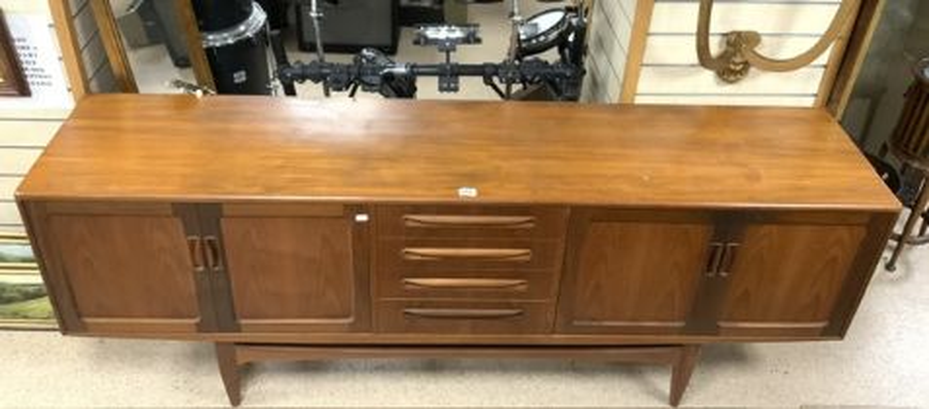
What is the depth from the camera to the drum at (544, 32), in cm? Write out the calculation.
Opposite edges: (517, 32), (573, 11)
Actual size parallel to the image plane ≈ 20.6 cm
Apparent size = sqrt((573 - 517)^2 + (32 - 11)^2) = 60 px
Focal length ≈ 790 px
Distance = focal length * actual size / apparent size = 790 * 20.6 / 60 = 271.2 cm
